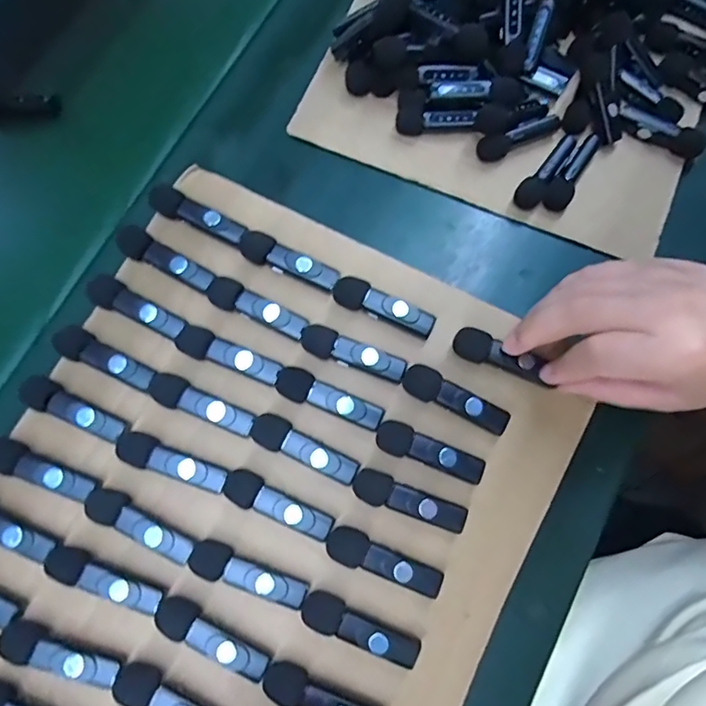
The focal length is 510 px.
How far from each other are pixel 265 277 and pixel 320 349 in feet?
0.21

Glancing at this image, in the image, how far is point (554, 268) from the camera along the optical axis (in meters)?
0.38

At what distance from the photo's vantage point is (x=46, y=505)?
0.30 meters

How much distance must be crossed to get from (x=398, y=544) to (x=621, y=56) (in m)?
0.39

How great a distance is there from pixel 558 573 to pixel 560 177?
274 mm

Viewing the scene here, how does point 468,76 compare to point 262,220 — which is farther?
point 468,76

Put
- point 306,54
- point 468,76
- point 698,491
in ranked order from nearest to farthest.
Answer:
point 468,76
point 306,54
point 698,491

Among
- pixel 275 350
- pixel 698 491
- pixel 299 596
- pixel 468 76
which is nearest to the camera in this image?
pixel 299 596

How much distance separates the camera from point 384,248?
390mm

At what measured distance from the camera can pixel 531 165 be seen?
15.16 inches

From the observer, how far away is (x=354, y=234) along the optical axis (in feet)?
1.28

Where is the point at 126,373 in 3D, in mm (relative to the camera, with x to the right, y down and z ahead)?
(-134, 12, 301)

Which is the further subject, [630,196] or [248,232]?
[630,196]

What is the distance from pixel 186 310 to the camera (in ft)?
1.06

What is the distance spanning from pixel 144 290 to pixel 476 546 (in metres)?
0.25

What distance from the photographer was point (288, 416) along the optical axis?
0.31 metres

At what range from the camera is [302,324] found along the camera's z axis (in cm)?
31.1

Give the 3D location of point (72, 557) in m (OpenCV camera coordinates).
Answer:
(-0.154, 0.113, 0.281)

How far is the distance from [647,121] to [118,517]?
1.488 feet

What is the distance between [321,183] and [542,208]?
0.17 m

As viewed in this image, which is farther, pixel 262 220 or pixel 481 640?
pixel 262 220

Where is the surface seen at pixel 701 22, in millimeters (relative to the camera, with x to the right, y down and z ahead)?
(286, -271, 419)

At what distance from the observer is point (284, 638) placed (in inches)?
11.12
